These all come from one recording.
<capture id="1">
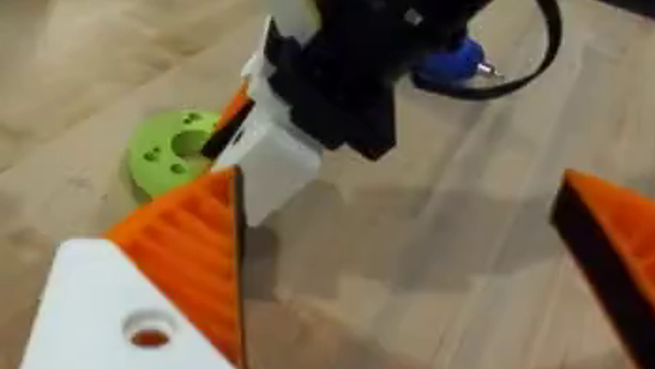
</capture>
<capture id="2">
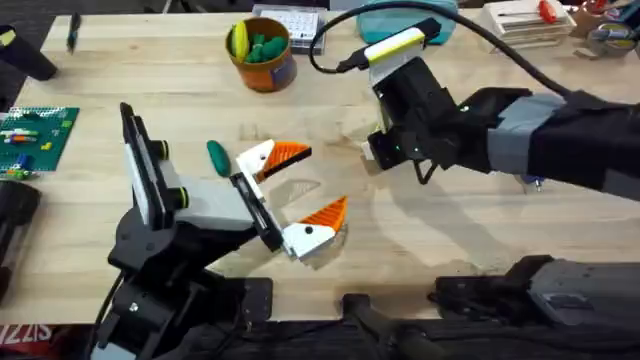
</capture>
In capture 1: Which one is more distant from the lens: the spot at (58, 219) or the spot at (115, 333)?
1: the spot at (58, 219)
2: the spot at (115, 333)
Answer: 1
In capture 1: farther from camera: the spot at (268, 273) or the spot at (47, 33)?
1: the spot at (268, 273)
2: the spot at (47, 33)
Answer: 2
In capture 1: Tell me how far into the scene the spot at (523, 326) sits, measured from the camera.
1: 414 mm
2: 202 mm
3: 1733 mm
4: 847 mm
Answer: 1
